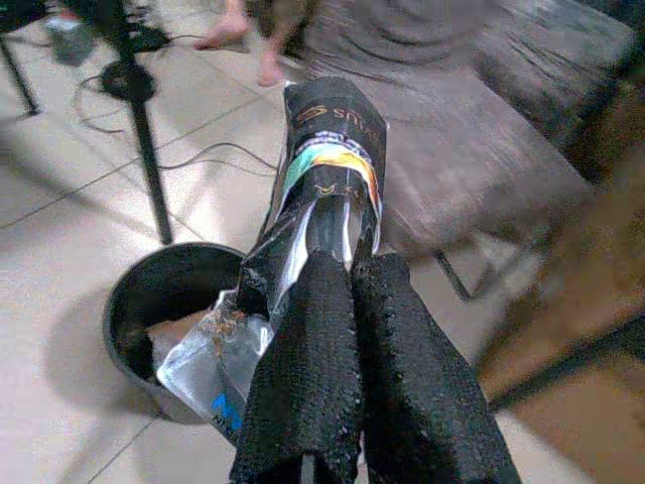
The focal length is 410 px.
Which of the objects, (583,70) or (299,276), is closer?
(299,276)

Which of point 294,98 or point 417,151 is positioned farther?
point 417,151

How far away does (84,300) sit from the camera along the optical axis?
79.3 centimetres

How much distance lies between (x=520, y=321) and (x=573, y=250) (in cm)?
18.7

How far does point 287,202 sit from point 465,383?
0.238ft

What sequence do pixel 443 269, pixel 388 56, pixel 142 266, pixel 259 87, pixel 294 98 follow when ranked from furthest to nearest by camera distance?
1. pixel 259 87
2. pixel 443 269
3. pixel 388 56
4. pixel 142 266
5. pixel 294 98

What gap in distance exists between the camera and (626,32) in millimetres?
1130

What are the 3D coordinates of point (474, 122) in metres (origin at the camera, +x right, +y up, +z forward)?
(0.261, 0.198, 0.703)

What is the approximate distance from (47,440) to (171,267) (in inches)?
13.39

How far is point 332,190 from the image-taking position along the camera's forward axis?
0.12 metres

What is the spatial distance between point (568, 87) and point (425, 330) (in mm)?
1002

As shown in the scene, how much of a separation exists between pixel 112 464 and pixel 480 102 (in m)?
0.88

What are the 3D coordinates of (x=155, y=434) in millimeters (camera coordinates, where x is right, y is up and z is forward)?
(-281, -331, 689)

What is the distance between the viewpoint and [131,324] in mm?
620

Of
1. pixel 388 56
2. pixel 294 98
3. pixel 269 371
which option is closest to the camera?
pixel 269 371

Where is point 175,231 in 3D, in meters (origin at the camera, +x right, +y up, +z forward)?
(-0.329, 0.014, 0.921)

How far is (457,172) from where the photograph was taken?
0.60 meters

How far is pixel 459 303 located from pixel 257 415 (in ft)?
3.15

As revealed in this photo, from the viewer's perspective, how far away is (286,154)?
0.14m

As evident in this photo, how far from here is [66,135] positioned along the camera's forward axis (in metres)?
1.03

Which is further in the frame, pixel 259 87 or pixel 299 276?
pixel 259 87

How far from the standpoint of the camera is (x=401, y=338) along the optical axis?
65mm

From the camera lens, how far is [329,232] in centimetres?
10.5
